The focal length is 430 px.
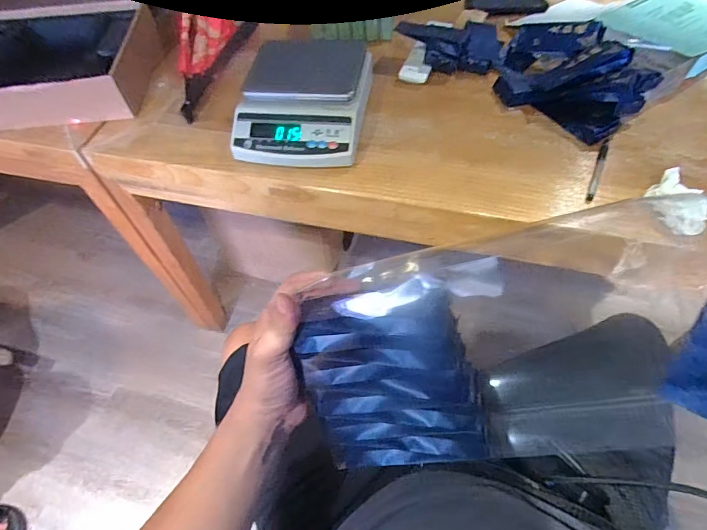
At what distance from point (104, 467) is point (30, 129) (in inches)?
33.38

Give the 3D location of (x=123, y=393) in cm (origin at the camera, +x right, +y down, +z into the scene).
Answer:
(-64.6, 35.9, 120.2)

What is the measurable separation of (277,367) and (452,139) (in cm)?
48.6

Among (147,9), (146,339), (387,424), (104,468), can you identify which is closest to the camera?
(387,424)

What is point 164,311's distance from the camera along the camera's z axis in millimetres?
1353

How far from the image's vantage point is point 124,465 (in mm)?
1104

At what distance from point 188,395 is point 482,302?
925mm

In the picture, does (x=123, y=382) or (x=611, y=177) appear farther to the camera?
(x=123, y=382)

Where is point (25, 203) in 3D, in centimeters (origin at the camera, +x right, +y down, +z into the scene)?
(-125.4, -23.5, 163.9)

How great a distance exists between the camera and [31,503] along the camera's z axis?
1.052 meters

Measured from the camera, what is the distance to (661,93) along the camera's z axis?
0.708 meters

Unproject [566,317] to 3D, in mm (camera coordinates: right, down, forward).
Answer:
(622, 153, 1254)

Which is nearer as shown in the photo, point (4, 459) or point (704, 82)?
point (704, 82)

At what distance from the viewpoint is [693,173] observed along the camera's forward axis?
0.620 metres

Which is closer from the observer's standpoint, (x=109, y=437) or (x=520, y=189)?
(x=520, y=189)

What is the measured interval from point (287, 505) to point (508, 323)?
0.997 meters

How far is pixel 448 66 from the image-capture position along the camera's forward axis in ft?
2.471

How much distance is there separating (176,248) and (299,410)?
2.284 feet

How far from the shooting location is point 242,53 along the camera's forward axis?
0.841 meters

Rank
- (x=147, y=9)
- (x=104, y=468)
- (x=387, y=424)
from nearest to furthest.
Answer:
1. (x=387, y=424)
2. (x=147, y=9)
3. (x=104, y=468)

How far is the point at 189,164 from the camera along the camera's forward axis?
26.77 inches

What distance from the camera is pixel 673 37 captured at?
0.721 metres

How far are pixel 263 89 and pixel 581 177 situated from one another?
1.633ft
